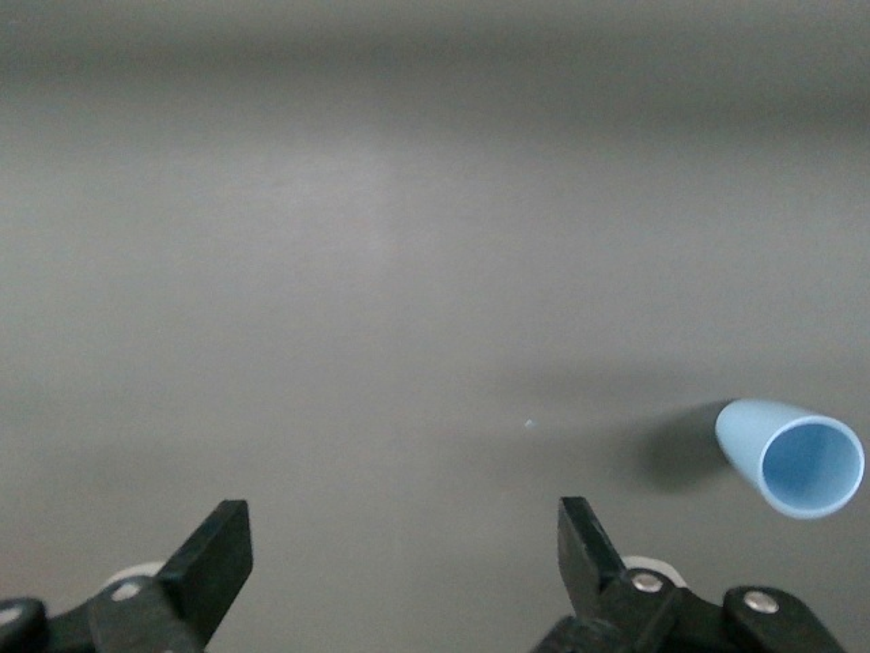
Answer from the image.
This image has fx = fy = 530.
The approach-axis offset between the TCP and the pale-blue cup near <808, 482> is 0.27 meters.
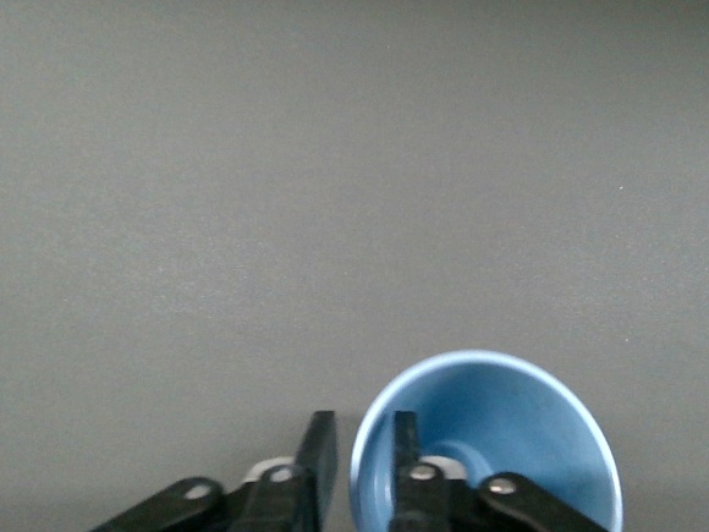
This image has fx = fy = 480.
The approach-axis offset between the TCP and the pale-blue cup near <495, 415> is 0.03 meters.
